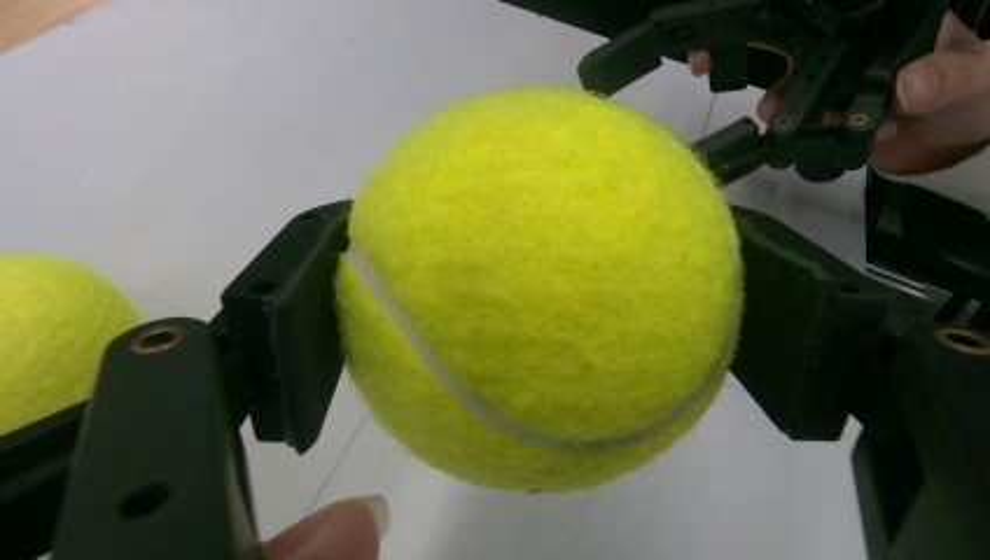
the tennis ball at 540,264 range from camera:
2.8 inches
the tennis ball at 540,264 span across:
2.7 inches
